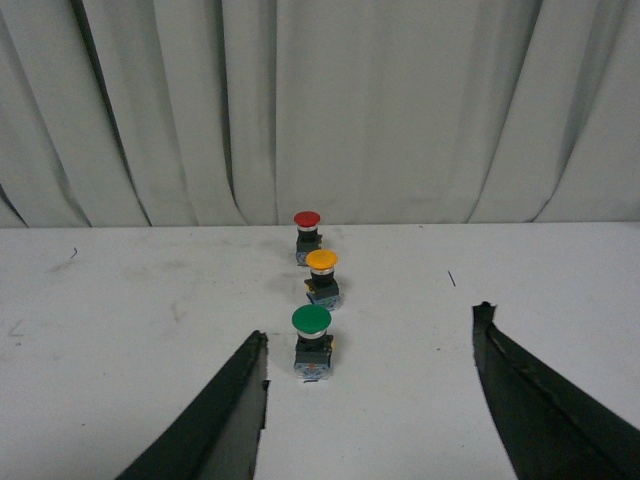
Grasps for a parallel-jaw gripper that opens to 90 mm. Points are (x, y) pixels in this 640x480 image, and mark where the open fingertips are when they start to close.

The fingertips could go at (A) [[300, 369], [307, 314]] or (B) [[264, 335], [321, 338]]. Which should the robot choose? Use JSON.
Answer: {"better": "A", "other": "finger_hits_object"}

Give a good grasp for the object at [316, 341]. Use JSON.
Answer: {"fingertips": [[284, 338], [342, 341]]}

